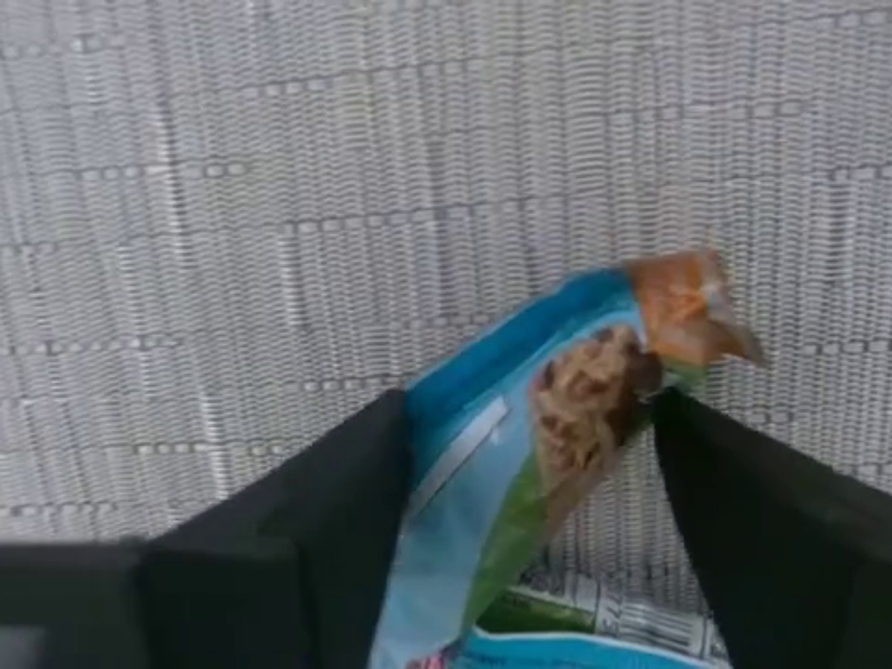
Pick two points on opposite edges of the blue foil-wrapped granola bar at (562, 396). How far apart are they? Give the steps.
Actual size ≈ 7.3 cm
Opposite edges: (394, 559), (711, 253)
Size in pixels = sqrt((711 - 394)^2 + (559 - 253)^2) = 441 px
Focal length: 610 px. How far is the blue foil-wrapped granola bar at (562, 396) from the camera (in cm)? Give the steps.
Depth = focal length * actual size / size in pixels = 610 * 7.3 / 441 = 10.1 cm
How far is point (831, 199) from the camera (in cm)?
9.8
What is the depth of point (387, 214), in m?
0.104
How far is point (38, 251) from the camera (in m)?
0.110
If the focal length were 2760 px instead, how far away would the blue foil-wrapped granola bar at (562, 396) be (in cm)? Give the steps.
Depth = focal length * actual size / size in pixels = 2760 * 7.3 / 441 = 45.7 cm
